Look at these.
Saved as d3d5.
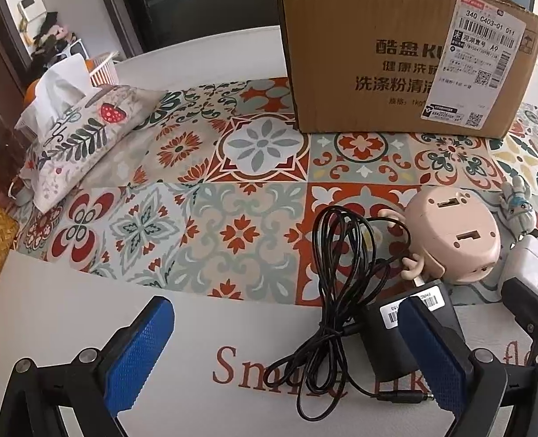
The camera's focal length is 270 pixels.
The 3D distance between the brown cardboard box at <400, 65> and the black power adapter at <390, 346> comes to 0.198 meters.
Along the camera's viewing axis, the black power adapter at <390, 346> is 0.111 meters out.
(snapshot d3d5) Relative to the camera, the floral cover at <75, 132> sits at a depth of 0.261 meters.
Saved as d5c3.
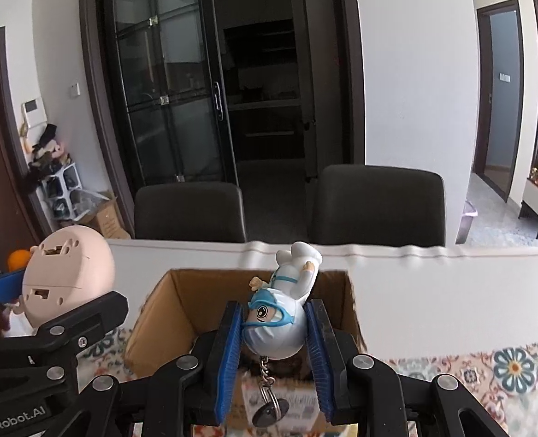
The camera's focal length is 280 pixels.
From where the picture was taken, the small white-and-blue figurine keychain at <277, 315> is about 0.105 meters away.
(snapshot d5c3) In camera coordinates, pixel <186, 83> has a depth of 1.418 meters.
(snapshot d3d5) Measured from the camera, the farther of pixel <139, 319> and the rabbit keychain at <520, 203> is the rabbit keychain at <520, 203>.
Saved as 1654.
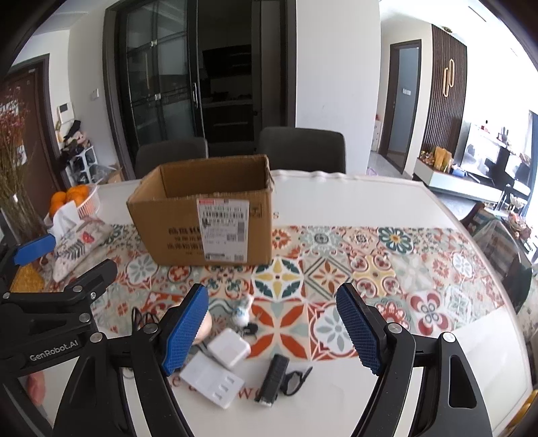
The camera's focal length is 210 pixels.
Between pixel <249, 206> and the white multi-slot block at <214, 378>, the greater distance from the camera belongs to pixel <249, 206>.
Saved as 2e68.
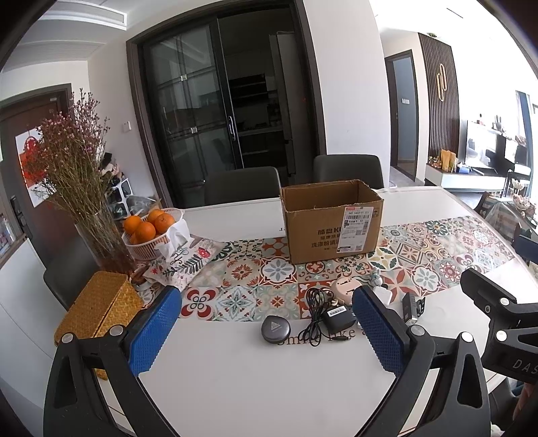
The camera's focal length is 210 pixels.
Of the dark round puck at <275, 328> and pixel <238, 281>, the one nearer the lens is the dark round puck at <275, 328>.
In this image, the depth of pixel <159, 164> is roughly 1.719 meters.
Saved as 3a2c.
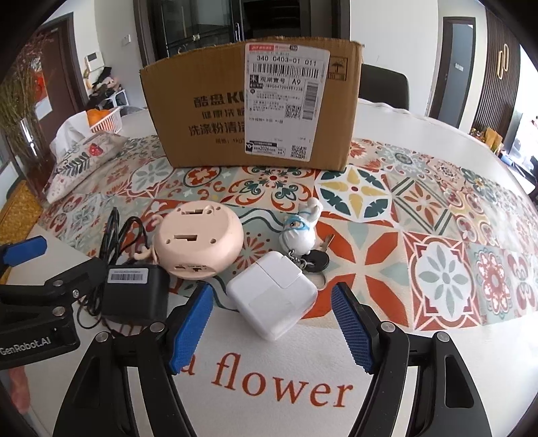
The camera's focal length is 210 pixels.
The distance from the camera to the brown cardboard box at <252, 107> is 0.180 meters.
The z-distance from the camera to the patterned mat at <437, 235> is 0.167 meters.
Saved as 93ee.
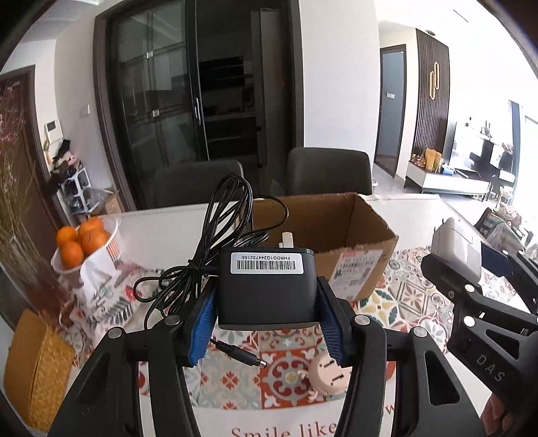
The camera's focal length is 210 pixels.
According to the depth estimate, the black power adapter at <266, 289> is 0.099 meters from the camera.
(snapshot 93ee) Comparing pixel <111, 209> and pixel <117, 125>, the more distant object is pixel <111, 209>.
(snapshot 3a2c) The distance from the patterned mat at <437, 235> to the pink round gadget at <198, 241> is 0.226 meters.
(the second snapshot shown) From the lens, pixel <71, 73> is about 1.350 meters away.
